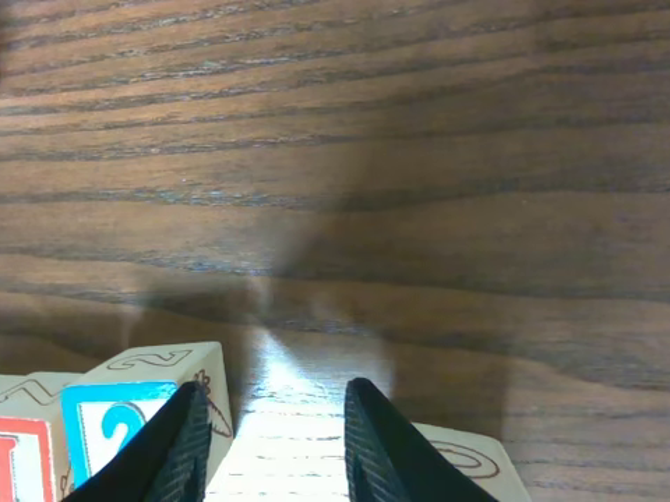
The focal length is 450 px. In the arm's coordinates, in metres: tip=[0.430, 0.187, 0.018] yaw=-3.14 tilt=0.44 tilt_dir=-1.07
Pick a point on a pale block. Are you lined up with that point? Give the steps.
Pale block: pixel (6, 431)
Spot straight below the gripper: (293, 374)
Gap right in the image ≈ -0.063 m
Gap up in the image ≈ -0.010 m
Image right, in the arm's axes = (cos(yaw), sin(yaw)) = (cos(-3.14), sin(-3.14)) = (-1.000, -0.002)
Image up, in the arm's axes = (-sin(yaw), cos(yaw)) = (0.002, -1.000)
Move = gap right · image right + gap up · image up = -0.063 · (-1.000, -0.002) + (-0.010) · (0.002, -1.000) = (0.063, 0.010) m
Goal = tip + move = (0.430, 0.187) + (0.063, 0.010) = (0.493, 0.197) m
Distance to move = √(0.063² + 0.010²) = 0.064 m
Lined up (within 0.02 m)? 0.064 ≥ 0.02, so no
